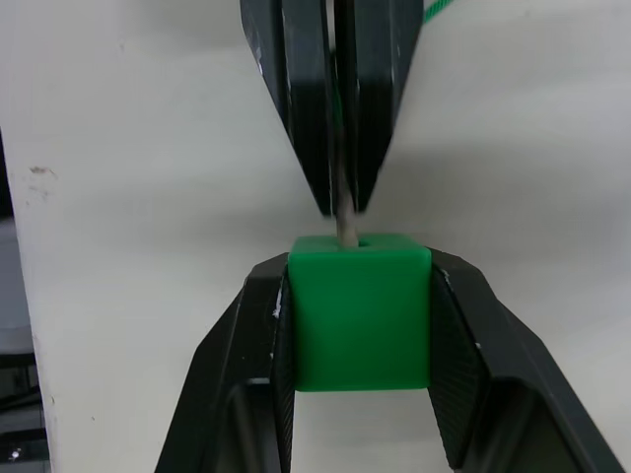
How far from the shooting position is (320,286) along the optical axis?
0.08 m

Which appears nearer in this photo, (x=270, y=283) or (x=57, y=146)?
(x=270, y=283)

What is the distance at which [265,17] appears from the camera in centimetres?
7.0

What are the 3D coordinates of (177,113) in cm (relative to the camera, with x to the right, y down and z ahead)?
(-3.7, -3.2, 10.4)

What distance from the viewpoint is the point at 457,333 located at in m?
0.06

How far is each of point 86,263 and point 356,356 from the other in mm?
80

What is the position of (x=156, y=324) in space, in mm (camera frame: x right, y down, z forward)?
(-44, 25, 105)

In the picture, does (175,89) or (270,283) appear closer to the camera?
(270,283)

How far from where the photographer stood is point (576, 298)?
0.10m

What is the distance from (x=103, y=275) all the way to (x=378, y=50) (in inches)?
3.60

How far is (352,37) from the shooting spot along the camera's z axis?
68 mm

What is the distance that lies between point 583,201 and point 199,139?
102mm

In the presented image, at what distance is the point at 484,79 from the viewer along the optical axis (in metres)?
0.10

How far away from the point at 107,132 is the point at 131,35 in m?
0.03

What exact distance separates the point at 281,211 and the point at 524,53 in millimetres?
75

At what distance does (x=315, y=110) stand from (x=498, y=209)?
57mm

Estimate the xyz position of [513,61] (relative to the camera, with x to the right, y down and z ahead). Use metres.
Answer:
(0.051, -0.045, 0.099)

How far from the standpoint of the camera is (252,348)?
61 mm

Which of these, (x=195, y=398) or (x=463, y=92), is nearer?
(x=195, y=398)

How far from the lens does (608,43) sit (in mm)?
99

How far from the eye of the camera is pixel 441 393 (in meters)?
0.07
